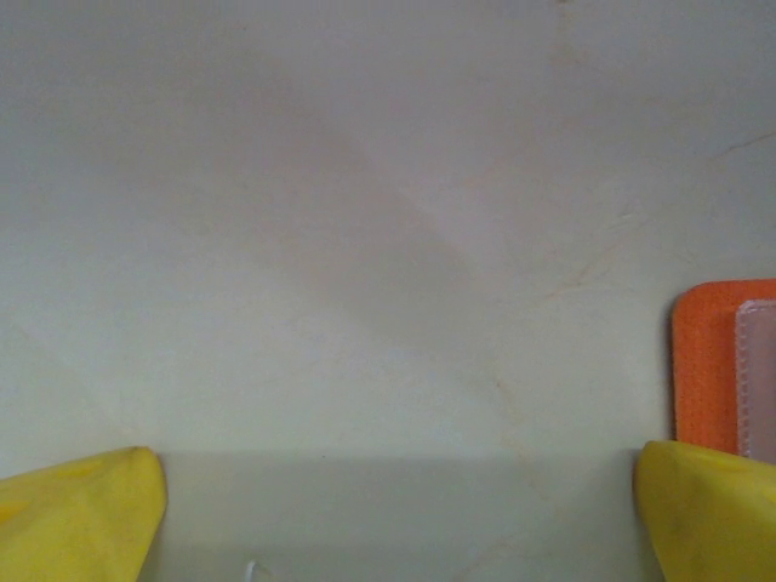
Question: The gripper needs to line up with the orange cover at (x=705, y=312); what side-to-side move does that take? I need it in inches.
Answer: That's 2.4 in to the right.

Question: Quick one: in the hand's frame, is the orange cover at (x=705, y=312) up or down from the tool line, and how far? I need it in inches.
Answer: Move the gripper 1.1 in up.

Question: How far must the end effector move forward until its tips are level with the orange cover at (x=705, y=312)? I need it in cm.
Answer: About 1.4 cm, forward only.

